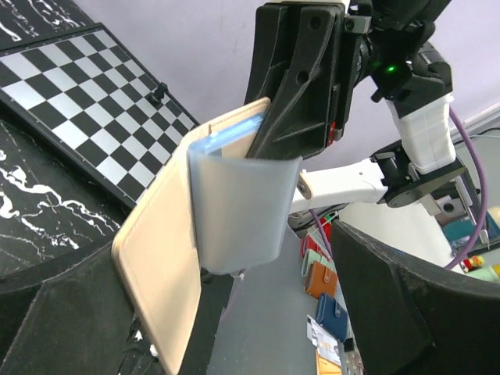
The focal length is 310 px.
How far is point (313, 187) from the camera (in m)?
0.479
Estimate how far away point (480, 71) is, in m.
0.594
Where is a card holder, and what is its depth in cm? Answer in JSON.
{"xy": [322, 279], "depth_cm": 74.0}
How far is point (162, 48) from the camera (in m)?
0.651
